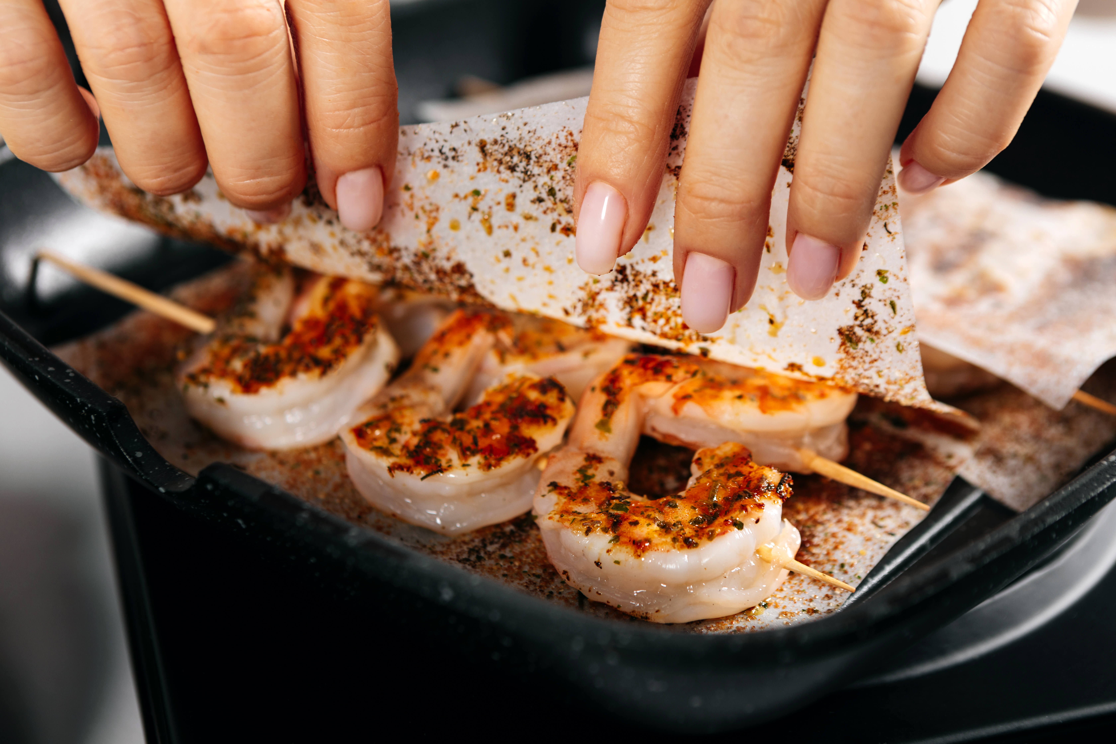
Comparing the wooden skewer seen at (x=133, y=293) with the shrimp seen at (x=667, y=530), the object at greater depth is the wooden skewer.
From the viewpoint of this photo, the translucent white wrapper seen at (x=529, y=261) is 6.9 in away.
Along the camera's viewing axis, point (x=724, y=179) is 5.1 in out.
A straight line from the shrimp seen at (x=667, y=530) to the translucent white wrapper seen at (x=529, y=261) would be 2.3 in long.
Straight-line distance, point (x=724, y=179) to point (x=6, y=73): 4.3 in.
